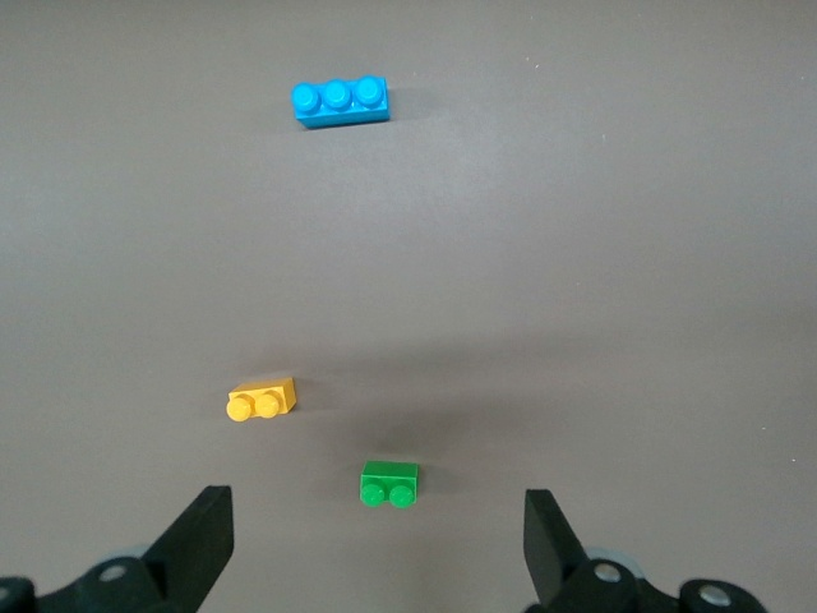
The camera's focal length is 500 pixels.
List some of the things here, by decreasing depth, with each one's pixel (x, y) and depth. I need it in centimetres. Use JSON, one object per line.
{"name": "green toy brick", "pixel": [381, 482], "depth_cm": 54.6}
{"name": "yellow toy brick", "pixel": [268, 399], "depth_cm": 52.6}
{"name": "blue toy brick", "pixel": [365, 98], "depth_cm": 48.2}

